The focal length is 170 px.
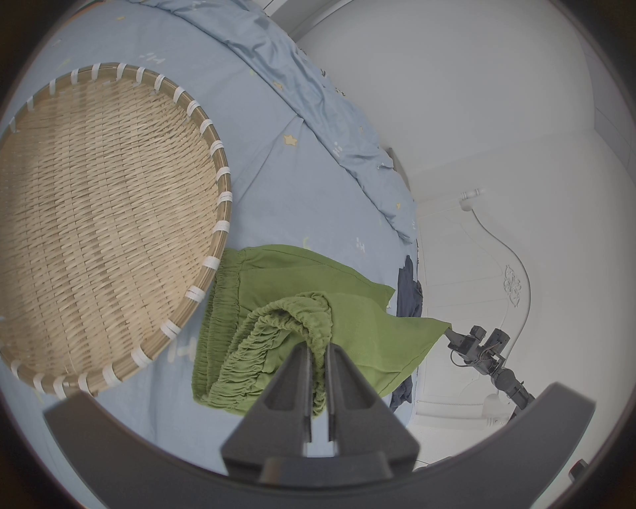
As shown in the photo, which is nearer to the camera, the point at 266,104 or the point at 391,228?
the point at 266,104

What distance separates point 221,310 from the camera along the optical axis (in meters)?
0.155

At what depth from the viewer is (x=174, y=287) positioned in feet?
0.406

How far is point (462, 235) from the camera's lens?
0.901 metres

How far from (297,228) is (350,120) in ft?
1.547

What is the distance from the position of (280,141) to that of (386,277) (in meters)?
0.506

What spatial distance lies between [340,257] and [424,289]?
86.1cm

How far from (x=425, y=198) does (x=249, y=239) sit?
5.062 feet

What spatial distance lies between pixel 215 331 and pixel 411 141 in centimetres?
174.6

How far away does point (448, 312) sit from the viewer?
2.591 ft

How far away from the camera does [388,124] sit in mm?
1134

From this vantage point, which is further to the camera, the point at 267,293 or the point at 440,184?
the point at 440,184

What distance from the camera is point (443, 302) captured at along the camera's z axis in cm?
83.6

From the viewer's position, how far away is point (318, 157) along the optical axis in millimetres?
387

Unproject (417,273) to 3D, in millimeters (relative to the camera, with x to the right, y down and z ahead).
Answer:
(653, 121, 1026)

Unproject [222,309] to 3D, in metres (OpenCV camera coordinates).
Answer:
(-0.097, 0.055, 0.156)

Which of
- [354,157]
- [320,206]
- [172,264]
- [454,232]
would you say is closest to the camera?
[172,264]

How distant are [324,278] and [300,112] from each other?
0.408m

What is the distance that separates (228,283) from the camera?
0.170 meters

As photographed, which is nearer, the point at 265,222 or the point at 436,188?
the point at 265,222

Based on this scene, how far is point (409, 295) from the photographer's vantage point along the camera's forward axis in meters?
0.681

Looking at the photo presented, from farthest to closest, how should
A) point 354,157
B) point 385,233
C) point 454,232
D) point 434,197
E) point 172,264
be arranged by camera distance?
point 434,197 > point 454,232 > point 385,233 > point 354,157 > point 172,264

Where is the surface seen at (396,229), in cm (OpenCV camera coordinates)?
(35.4, -11.4, 73.0)
